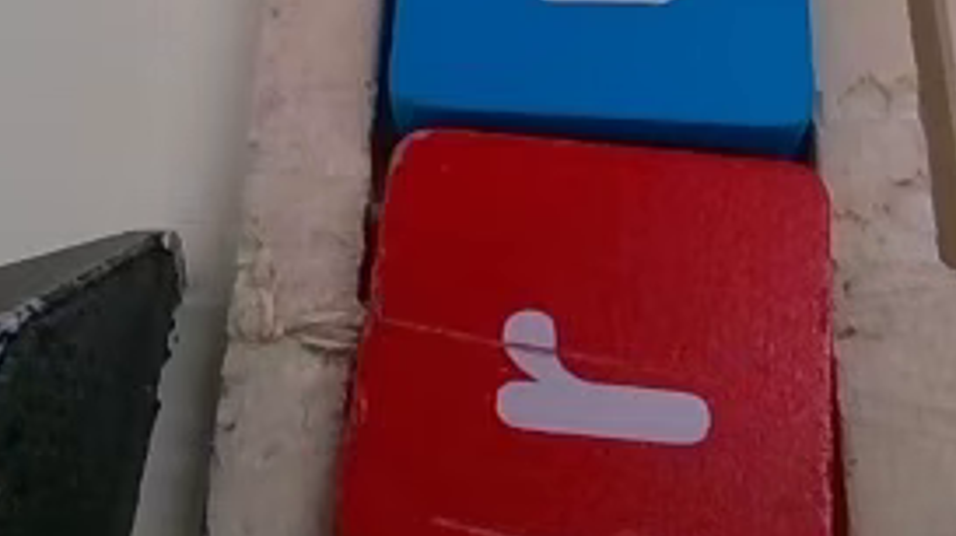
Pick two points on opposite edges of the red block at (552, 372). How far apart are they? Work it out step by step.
Real size ≈ 3.0 cm
Edge pixels: (358, 355), (833, 398)
Apparent size = √((833 − 358)² + (398 − 355)²) = 477 px
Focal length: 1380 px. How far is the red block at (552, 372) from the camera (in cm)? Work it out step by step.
Distance from the camera = focal length × real size / apparent size = 1380 × 3.0 / 477 = 8.7 cm
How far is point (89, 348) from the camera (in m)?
0.084
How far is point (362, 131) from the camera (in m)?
0.099
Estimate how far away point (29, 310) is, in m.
0.078
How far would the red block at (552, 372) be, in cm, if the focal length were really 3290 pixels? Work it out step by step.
Distance from the camera = focal length × real size / apparent size = 3290 × 3.0 / 477 = 20.7 cm
